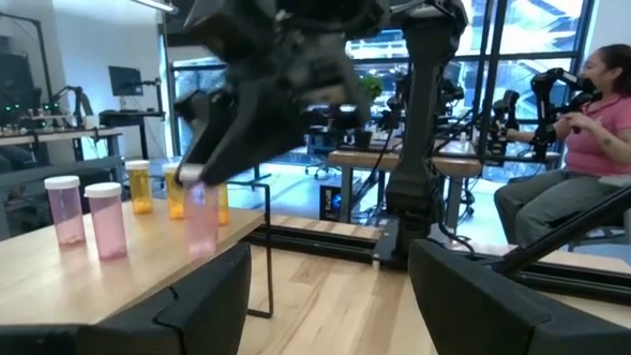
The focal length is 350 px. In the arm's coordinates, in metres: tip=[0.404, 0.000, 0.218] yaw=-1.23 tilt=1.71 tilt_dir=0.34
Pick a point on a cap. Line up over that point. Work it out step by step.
Cap: at (108, 189)
Going straight down, the gripper lands: below the picture
Offset right in the picture ≈ -0.162 m
Offset up in the picture ≈ 0.170 m
Picture right, in the arm's axes = (cos(yaw), sin(yaw)) = (cos(-1.23), sin(-1.23)) = (0.334, -0.942)
Picture up, in the arm's axes = (-sin(yaw), cos(yaw)) = (0.942, 0.334)
Move = offset right × picture right + offset up × picture up = -0.162 × (0.334, -0.942) + 0.170 × (0.942, 0.334) = (0.106, 0.209) m
Target = tip + move = (0.404, 0.000) + (0.106, 0.209) = (0.510, 0.209) m
Distance to move = √(0.106² + 0.209²) = 0.234 m
Lined up before moving (within 0.02 m)? 0.234 ≥ 0.02, so no
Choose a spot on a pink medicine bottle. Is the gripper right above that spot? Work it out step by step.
Pink medicine bottle: at (201, 208)
Going straight down, the gripper lands: below the picture
Offset right in the picture ≈ -0.073 m
Offset up in the picture ≈ 0.120 m
Picture right, in the arm's axes = (cos(yaw), sin(yaw)) = (cos(-1.23), sin(-1.23)) = (0.334, -0.942)
Picture up, in the arm's axes = (-sin(yaw), cos(yaw)) = (0.942, 0.334)
Move = offset right × picture right + offset up × picture up = -0.073 × (0.334, -0.942) + 0.120 × (0.942, 0.334) = (0.089, 0.109) m
Target = tip + move = (0.404, 0.000) + (0.089, 0.109) = (0.493, 0.109) m
Distance to move = √(0.089² + 0.109²) = 0.141 m
Lined up (within 0.02 m)? 0.141 ≥ 0.02, so no
